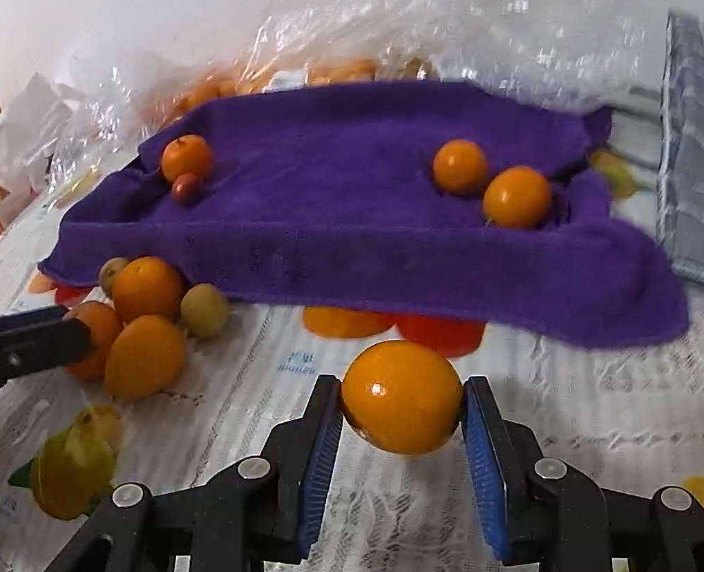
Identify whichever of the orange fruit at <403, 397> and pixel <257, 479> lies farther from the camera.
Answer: The orange fruit at <403, 397>.
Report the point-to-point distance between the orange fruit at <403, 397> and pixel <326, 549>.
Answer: Roughly 61 mm.
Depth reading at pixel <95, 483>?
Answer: Roughly 145 mm.
